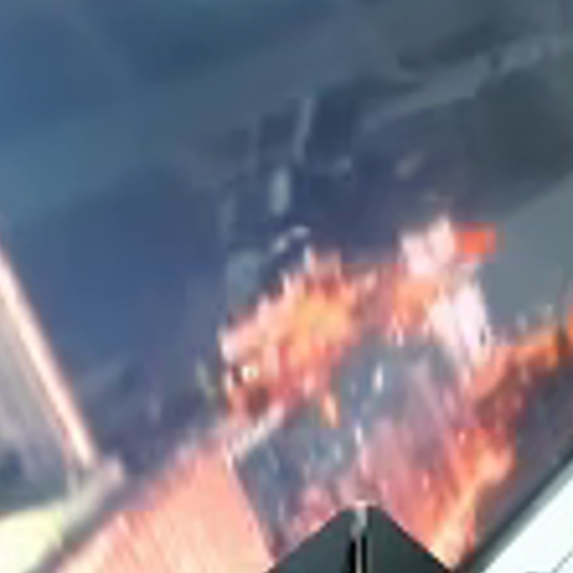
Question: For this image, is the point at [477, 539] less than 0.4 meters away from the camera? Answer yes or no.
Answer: no

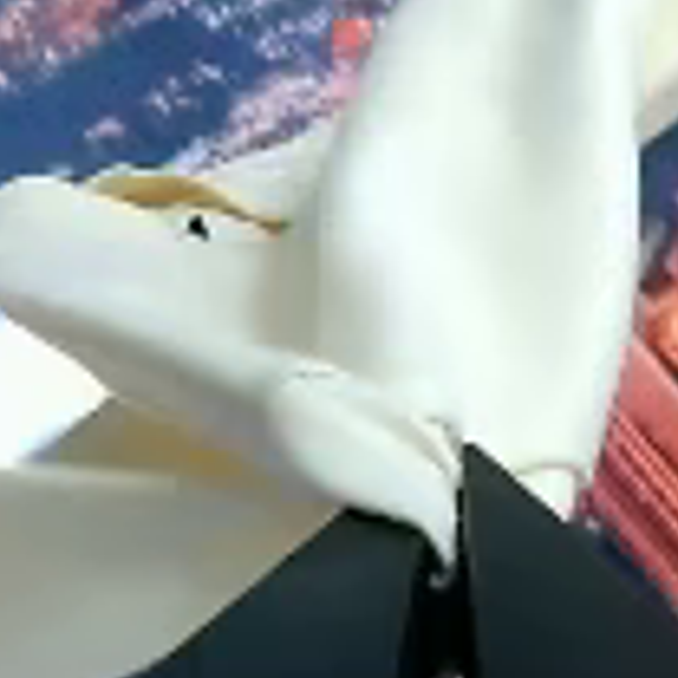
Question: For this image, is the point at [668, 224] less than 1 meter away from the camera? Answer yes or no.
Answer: yes

